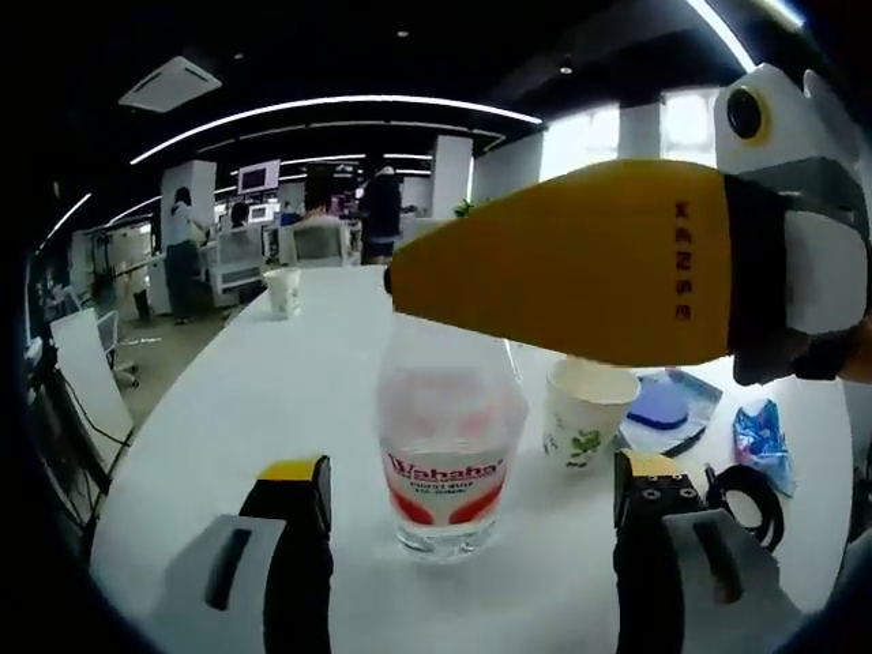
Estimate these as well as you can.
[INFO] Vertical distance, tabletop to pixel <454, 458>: 4.3 inches
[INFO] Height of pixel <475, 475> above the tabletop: 3.9 inches
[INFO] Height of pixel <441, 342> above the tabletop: 5.6 inches
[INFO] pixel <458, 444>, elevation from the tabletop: 4.5 inches
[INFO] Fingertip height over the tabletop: 3.3 inches
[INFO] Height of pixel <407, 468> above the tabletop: 4.1 inches
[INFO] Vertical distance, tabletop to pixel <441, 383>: 5.2 inches
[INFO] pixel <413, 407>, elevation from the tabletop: 4.9 inches
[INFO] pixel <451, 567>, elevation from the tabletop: 0.0 inches
